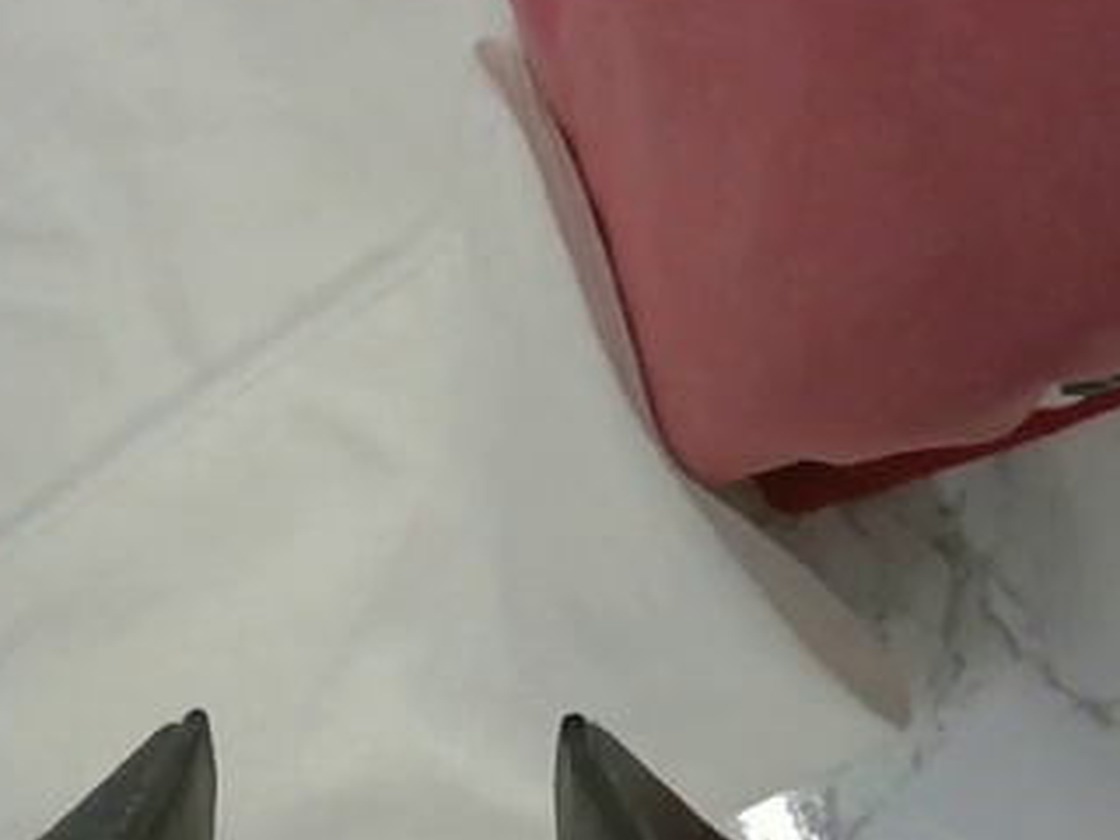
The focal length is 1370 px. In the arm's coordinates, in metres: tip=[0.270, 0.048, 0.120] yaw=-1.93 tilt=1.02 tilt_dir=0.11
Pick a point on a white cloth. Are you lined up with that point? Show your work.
White cloth: at (29, 211)
Where the gripper would land if lowered straight down: (748, 686)
Offset right in the image ≈ -0.184 m
Offset up in the image ≈ 0.109 m
Image right, in the arm's axes = (cos(yaw), sin(yaw)) = (cos(-1.93), sin(-1.93)) = (-0.352, -0.936)
Image up, in the arm's axes = (-sin(yaw), cos(yaw)) = (0.936, -0.352)
Move = offset right × image right + offset up × image up = -0.184 × (-0.352, -0.936) + 0.109 × (0.936, -0.352) = (0.167, 0.134) m
New position = tip + move = (0.270, 0.048) + (0.167, 0.134) = (0.437, 0.182) m
Length of the move = √(0.167² + 0.134²) = 0.214 m
Lined up (within 0.02 m)? 0.214 ≥ 0.02, so no
